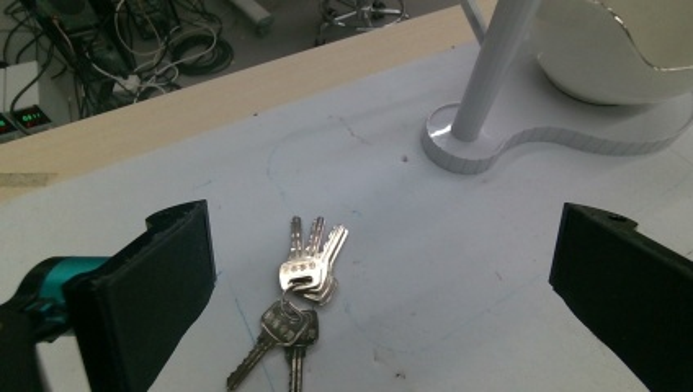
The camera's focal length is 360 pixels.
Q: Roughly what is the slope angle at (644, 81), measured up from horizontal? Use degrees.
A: 75
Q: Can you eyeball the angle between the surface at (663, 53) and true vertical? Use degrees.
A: 34
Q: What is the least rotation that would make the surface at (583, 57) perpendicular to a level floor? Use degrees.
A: 8
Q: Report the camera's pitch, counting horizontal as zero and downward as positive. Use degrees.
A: 57
